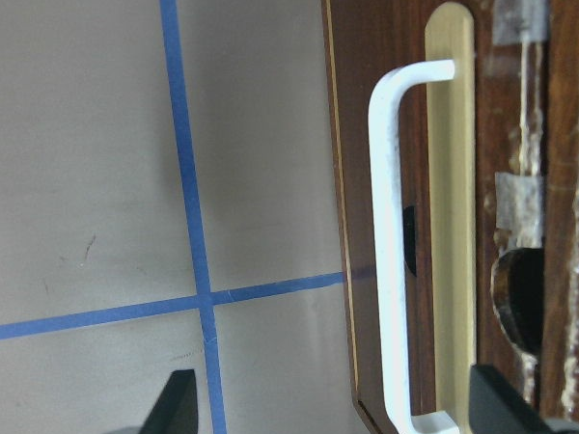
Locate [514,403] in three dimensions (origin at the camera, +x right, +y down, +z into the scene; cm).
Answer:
(6.0, 5.0, 11.8)

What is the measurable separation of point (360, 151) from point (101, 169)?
169mm

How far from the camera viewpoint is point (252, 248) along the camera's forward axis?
0.33 m

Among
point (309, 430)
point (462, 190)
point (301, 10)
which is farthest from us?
point (309, 430)

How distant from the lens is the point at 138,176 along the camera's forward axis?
0.989 feet

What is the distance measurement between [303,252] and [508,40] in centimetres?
22.4

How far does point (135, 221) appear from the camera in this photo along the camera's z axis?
1.006 ft

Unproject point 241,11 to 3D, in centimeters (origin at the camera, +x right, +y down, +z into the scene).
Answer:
(-3.2, -13.7, 29.7)

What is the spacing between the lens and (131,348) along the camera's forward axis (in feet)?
1.06

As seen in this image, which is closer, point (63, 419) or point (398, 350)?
point (398, 350)

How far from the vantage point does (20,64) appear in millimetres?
272

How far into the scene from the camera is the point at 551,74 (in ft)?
0.43

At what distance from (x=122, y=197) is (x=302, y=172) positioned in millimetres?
126

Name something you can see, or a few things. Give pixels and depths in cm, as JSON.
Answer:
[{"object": "scuffed dark-brown drawer", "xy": [510, 110], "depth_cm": 14.5}, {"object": "white handle", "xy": [388, 253], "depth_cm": 17.9}]

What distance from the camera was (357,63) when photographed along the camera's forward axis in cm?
26.6

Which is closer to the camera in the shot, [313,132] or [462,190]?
[462,190]

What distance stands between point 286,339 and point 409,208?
0.18 meters

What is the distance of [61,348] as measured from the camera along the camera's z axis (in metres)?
0.31
